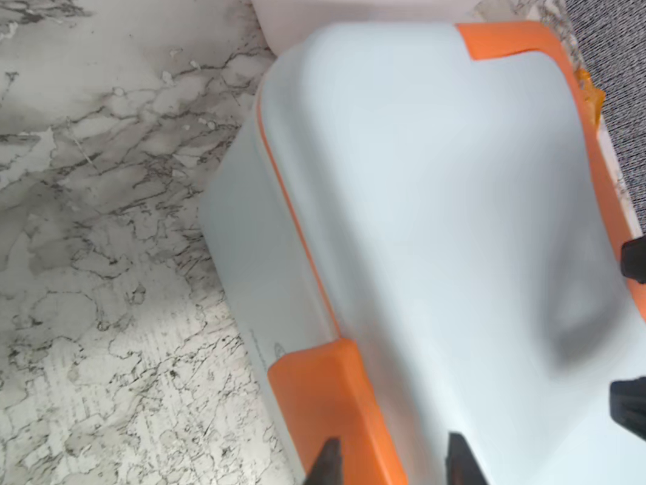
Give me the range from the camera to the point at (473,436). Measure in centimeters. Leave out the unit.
10.5
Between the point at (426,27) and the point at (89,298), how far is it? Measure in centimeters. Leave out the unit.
18.8
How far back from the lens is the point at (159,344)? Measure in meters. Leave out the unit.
0.221
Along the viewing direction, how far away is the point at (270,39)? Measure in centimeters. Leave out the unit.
26.7
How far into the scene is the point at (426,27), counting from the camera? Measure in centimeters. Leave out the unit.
12.6
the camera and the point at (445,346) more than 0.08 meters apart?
yep
